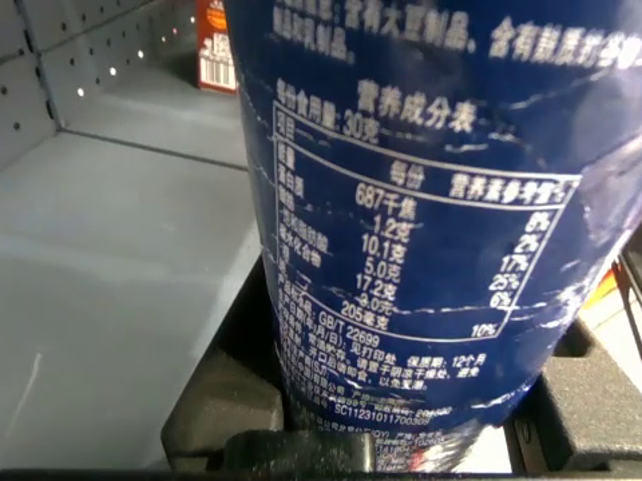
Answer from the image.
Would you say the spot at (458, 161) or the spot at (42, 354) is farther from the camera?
spot at (42, 354)
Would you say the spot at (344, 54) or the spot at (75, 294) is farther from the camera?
spot at (75, 294)
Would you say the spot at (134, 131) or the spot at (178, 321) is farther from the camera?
spot at (134, 131)
